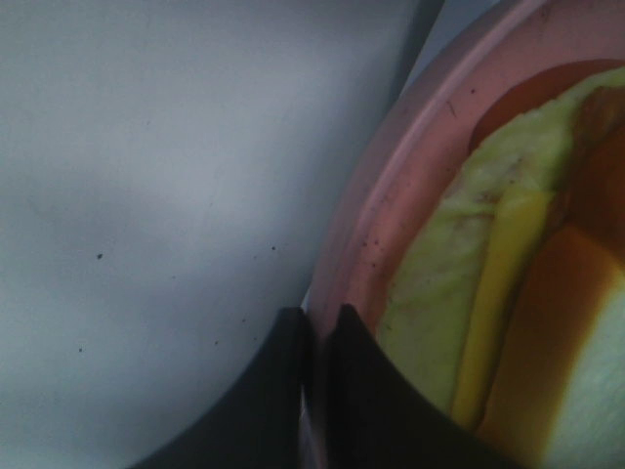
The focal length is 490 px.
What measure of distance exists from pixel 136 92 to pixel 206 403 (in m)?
0.131

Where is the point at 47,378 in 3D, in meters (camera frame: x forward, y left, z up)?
(0.179, 0.096, -0.059)

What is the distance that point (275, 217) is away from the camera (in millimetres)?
205

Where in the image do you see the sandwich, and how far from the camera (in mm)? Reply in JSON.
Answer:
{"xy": [469, 254], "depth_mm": 125}

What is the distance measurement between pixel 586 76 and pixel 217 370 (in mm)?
172

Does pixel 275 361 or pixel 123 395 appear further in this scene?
pixel 123 395

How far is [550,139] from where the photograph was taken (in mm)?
122

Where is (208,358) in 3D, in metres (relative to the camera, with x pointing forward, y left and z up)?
(0.207, 0.044, -0.060)

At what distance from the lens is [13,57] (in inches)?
5.98

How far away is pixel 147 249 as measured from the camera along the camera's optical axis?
0.606 ft

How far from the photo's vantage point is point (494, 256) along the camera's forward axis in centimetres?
12.4

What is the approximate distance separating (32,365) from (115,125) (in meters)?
0.091

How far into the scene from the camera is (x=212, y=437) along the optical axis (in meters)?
0.066

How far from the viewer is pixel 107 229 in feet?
0.578

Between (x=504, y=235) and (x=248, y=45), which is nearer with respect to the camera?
(x=504, y=235)

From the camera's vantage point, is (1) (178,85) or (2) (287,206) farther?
(2) (287,206)

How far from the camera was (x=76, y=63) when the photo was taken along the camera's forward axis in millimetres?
160
